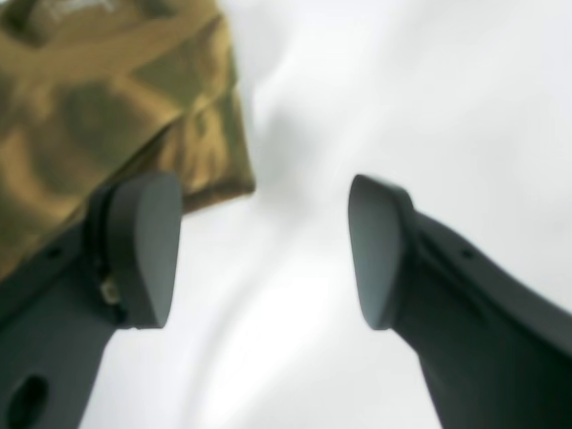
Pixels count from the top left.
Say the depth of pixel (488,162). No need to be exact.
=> 21 cm
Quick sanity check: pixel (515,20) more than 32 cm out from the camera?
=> Nope
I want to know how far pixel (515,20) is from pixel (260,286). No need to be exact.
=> 21 cm
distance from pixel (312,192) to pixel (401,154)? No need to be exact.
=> 5 cm
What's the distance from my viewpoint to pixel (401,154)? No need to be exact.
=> 21 cm
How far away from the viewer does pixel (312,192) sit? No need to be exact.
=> 21 cm
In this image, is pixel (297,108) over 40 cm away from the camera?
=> Nope
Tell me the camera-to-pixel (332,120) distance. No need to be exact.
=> 22 cm
